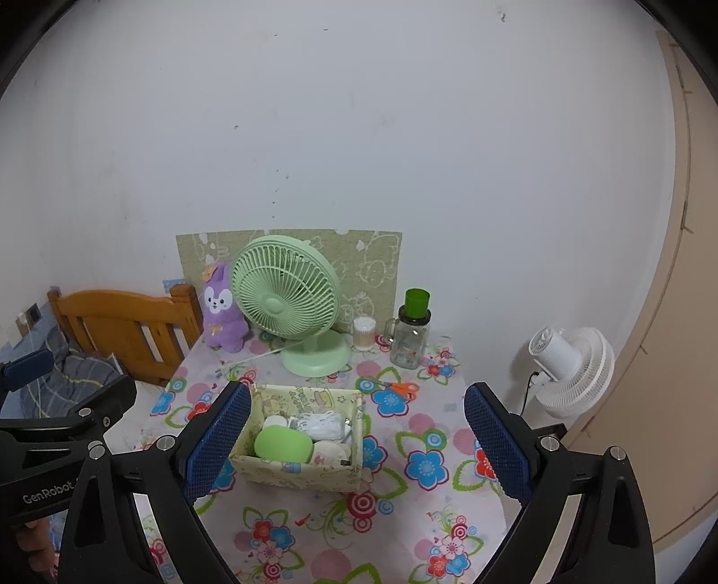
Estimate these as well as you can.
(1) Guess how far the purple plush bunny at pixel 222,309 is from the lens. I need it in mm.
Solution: 630 mm.
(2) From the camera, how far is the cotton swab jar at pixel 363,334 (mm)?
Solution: 675 mm.
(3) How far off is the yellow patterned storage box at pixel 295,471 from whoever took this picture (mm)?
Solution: 331 mm.
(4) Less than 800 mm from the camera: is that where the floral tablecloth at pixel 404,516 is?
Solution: Yes.
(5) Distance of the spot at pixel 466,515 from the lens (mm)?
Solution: 333 mm.
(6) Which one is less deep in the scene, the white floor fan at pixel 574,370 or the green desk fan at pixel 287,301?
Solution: The green desk fan.
